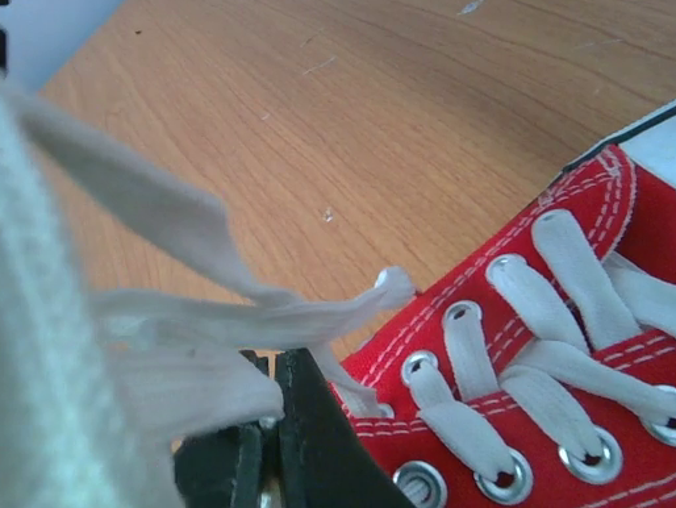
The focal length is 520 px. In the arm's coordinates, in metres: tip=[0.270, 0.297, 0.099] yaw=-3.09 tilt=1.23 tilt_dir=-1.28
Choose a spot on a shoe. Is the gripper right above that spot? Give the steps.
Shoe: at (529, 377)
Spot straight below the gripper: (346, 417)
Gap right in the picture ≈ 0.039 m
Gap up in the picture ≈ 0.001 m
Picture right, in the arm's axes = (cos(yaw), sin(yaw)) = (cos(-3.09), sin(-3.09)) = (-0.999, -0.052)
Picture up, in the arm's axes = (-sin(yaw), cos(yaw)) = (0.052, -0.999)
Move = gap right × picture right + gap up × picture up = 0.039 × (-0.999, -0.052) + 0.001 × (0.052, -0.999) = (-0.039, -0.003) m
Target = tip + move = (0.270, 0.297) + (-0.039, -0.003) = (0.231, 0.294) m
Length of the move = √((-0.039)² + (-0.003)²) = 0.039 m
Lined up (within 0.02 m)? 0.039 ≥ 0.02, so no
